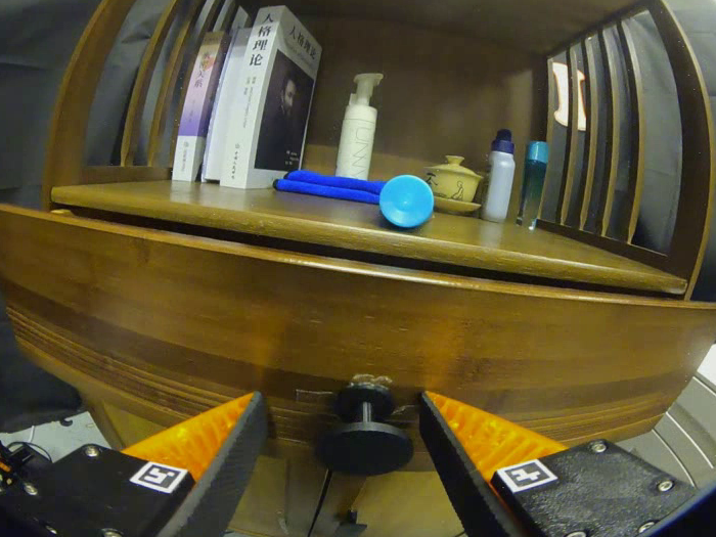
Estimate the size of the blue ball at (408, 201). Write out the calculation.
Physical size ≈ 3.1 cm
Opposite edges: (379, 201), (433, 201)
Size in the image = 433 - 379 = 54 px
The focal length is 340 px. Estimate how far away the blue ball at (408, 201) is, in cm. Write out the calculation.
Depth = focal length * physical size / size in the image = 340 * 3.1 / 54 = 19.5 cm
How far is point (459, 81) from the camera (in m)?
0.46
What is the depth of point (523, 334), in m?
0.13
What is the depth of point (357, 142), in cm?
40.3
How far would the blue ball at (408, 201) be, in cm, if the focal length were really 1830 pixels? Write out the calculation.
Depth = focal length * physical size / size in the image = 1830 * 3.1 / 54 = 105.1 cm
